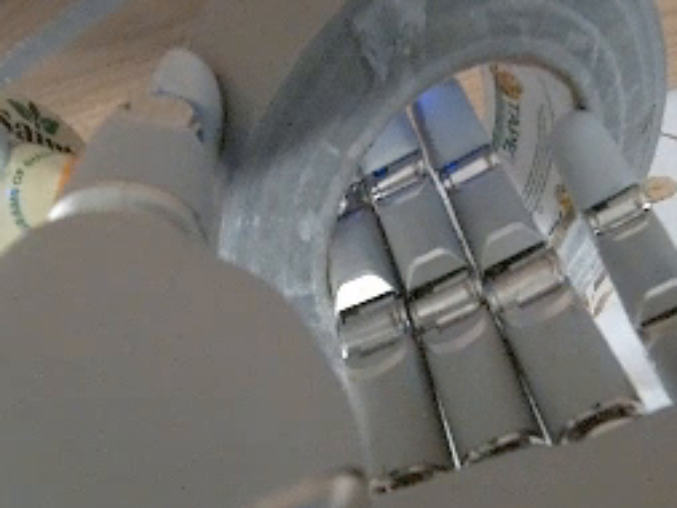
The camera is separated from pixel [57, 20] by 44.1 centimeters.
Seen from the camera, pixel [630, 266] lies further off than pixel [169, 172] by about 2.4 centimeters.
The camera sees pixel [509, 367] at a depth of 10.1 centimeters.
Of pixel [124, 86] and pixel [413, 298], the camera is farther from pixel [124, 86].
